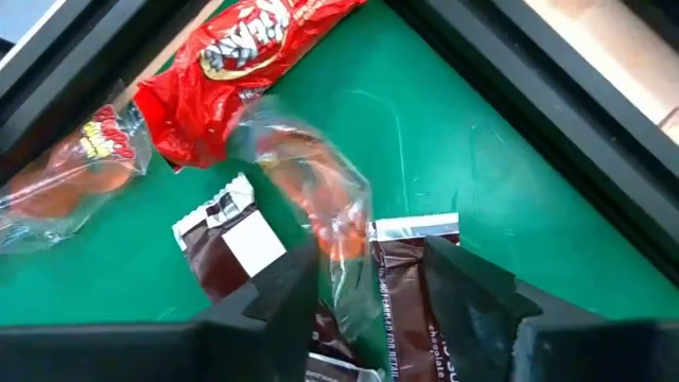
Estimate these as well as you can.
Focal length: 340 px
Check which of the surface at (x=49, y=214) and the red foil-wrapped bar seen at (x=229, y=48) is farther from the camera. The surface at (x=49, y=214)
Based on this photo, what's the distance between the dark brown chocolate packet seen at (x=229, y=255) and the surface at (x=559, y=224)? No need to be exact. 11 cm
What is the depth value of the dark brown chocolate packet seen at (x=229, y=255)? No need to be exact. 12 cm
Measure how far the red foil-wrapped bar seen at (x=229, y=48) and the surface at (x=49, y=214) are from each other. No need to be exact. 9 cm
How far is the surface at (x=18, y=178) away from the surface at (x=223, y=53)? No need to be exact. 9 cm
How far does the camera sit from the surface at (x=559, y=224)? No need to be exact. 12 cm
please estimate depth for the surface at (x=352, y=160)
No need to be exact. 12 cm
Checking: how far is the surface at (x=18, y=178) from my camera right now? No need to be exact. 12 cm
